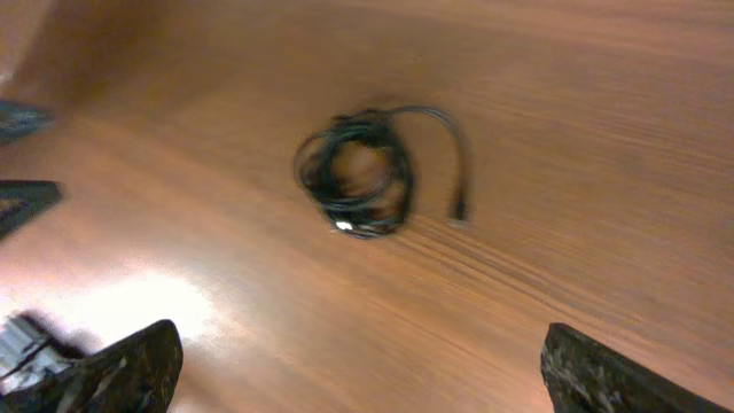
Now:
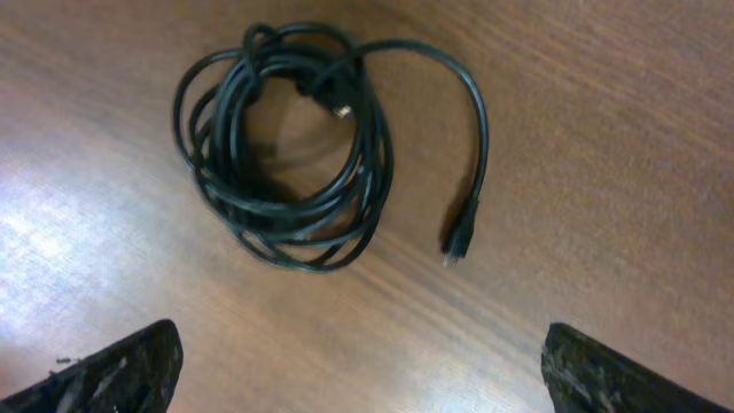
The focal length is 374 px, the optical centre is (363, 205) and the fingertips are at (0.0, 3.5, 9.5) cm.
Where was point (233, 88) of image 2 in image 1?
[324, 149]
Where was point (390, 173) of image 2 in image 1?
[412, 178]
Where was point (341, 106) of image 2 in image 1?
[380, 146]
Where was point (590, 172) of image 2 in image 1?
[535, 161]
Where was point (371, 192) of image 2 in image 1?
[403, 190]
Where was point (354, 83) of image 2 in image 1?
[385, 132]
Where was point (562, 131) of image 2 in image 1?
[514, 142]
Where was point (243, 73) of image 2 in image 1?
[329, 140]
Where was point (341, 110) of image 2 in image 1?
[380, 148]
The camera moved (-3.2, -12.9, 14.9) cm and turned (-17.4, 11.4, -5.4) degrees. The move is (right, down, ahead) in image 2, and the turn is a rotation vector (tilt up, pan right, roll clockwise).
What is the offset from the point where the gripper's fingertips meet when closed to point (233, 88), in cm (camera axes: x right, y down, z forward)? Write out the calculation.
In image 1: (324, 149)
Lens distortion: small
Without the rotation = (324, 149) rotated by (17.4, -11.4, 5.4) degrees = (250, 10)
Parallax in y = 10 − 88 = -78 px
Pixels from centre = 10 − 205 = -195 px
Depth = (focal length × move down − pixels from centre × move ahead) / parallax = (374 × (-12.9) − (-195) × 14.9) / (-78) = (-4824.6 − (-2905.5)) / (-78) = -1919.1 / (-78) = 24.6 cm
Right of the camera = (x − centre x) × depth / focal length = (233 − 363) × 24.6 / 374 = -8.6 cm
Down from the camera = (y − centre y) × depth / focal length = (88 − 205) × 24.6 / 374 = -7.7 cm
Offset = (right, down, depth) − fingertips = (-8.6, -7.7, 24.6) − (0.0, 3.5, 9.5) = (-8.6, -11.2, 15.1) cm
Would closing now pinch that exact spot? no
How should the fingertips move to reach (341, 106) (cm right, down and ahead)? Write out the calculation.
In image 1: (380, 146)
Lens distortion: small
Without the rotation = (380, 146) rotated by (17.4, -11.4, 5.4) degrees = (314, 17)
Parallax in y = 17 − 106 = -89 px
Pixels from centre = 17 − 205 = -188 px
Depth = (focal length × move down − pixels from centre × move ahead) / parallax = (374 × (-12.9) − (-188) × 14.9) / (-89) = (-4824.6 − (-2801.2)) / (-89) = -2023.4 / (-89) = 22.7 cm
Right of the camera = (x − centre x) × depth / focal length = (341 − 363) × 22.7 / 374 = -1.3 cm
Down from the camera = (y − centre y) × depth / focal length = (106 − 205) × 22.7 / 374 = -6.0 cm
Offset = (right, down, depth) − fingertips = (-1.3, -6.0, 22.7) − (0.0, 3.5, 9.5) = (-1.3, -9.5, 13.2) cm
Would closing now pinch that exact spot? no
